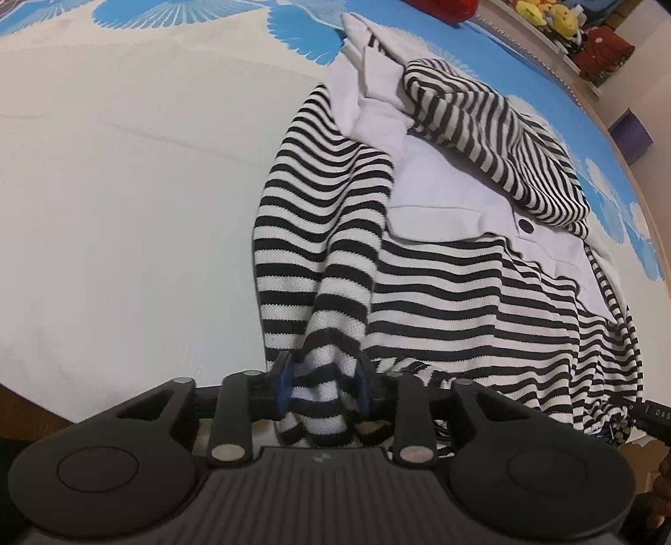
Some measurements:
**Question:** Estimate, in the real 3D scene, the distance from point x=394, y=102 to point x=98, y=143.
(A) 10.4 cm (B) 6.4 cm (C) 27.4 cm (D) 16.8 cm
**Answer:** (C)

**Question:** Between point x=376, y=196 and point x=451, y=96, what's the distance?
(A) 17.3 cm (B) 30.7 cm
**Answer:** (A)

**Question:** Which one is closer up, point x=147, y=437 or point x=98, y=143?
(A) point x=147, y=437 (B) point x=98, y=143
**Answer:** (A)

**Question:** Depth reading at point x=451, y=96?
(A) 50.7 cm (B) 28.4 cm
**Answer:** (B)

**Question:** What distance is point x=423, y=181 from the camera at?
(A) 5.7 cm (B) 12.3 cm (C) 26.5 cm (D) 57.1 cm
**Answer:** (C)

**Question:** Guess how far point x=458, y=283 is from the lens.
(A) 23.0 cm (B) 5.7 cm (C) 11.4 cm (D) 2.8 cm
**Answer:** (A)

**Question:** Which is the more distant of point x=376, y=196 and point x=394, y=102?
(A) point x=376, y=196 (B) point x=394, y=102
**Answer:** (B)

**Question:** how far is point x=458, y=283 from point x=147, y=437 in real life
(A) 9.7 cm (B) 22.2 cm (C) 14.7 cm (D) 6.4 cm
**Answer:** (B)

